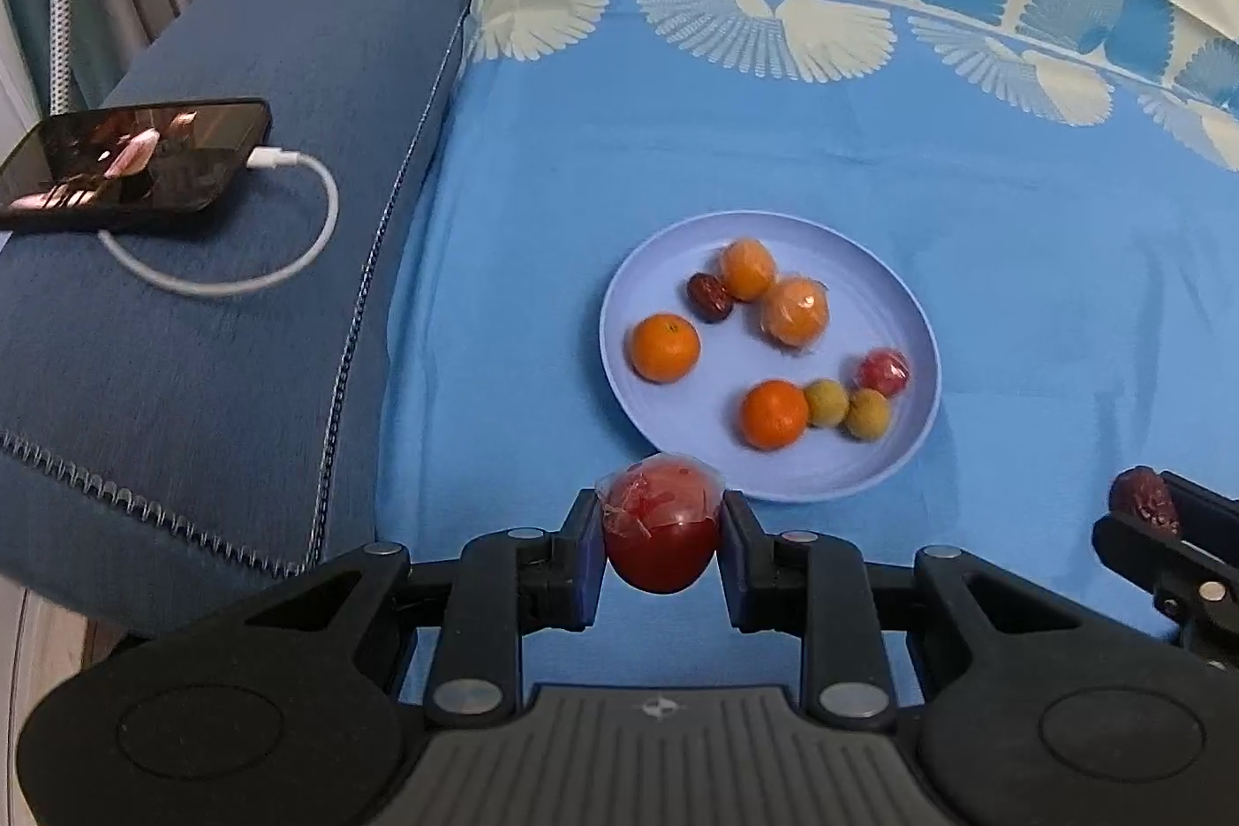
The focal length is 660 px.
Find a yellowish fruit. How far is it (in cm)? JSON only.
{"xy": [828, 404], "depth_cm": 35.3}
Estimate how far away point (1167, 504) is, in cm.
14.8
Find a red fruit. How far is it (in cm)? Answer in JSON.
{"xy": [662, 507], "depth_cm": 12.9}
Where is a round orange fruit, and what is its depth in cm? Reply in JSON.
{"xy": [662, 340], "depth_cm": 35.9}
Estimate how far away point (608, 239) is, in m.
0.438
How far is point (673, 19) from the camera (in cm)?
60.4
